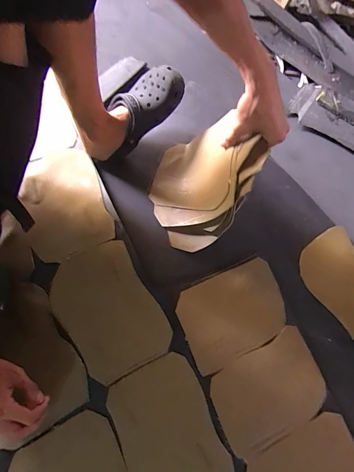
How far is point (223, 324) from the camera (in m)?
0.610
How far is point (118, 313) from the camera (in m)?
0.555
